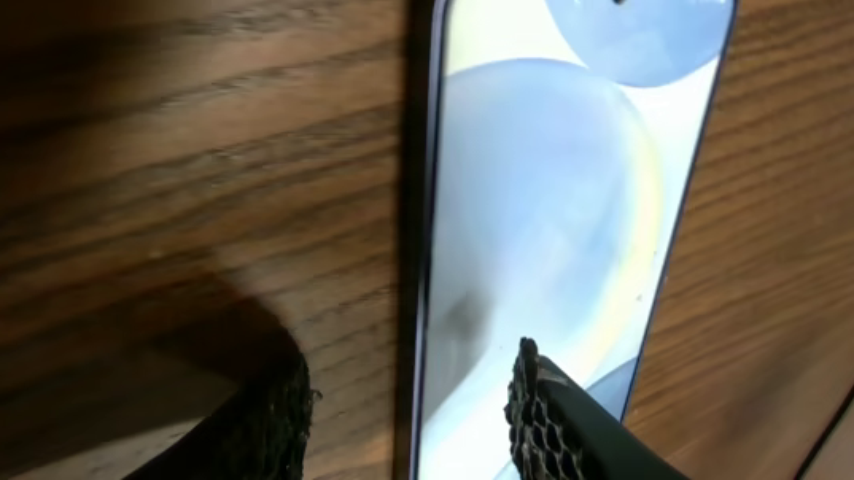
Q: in the gripper's own frame, how should the end effector translate to align with the phone @ (571, 43) in cm? Right 2.5 cm / up 5.8 cm.
In the approach direction, what's the distance between the fingertips and the phone @ (571, 43) in cm? 1.1 cm.
